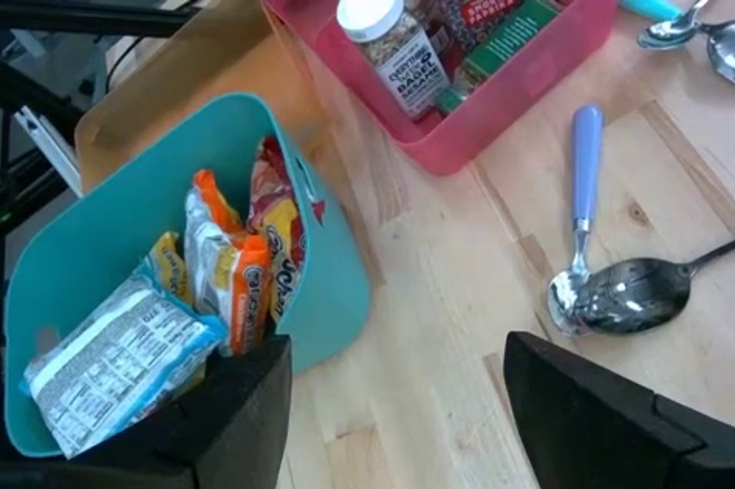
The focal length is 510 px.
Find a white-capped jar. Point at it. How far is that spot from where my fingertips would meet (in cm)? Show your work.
Where the fingertips would meet: at (410, 363), depth ≈ 10.9 cm
White-capped jar: at (382, 28), depth ≈ 32.5 cm
Forward = object depth - fingertip depth = 32.5 - 10.9 = 21.6 cm
Right of the fingertips ≈ 0.4 cm
Down from the fingertips ≈ -17.9 cm
Distance = √(forward² + right² + down²) = √(21.6² + 0.4² + (-17.9)²) = 28.1 cm
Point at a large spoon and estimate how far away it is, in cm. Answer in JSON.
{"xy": [588, 118], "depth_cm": 34.4}
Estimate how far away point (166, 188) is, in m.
0.400
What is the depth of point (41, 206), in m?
0.670
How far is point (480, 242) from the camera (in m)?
0.362
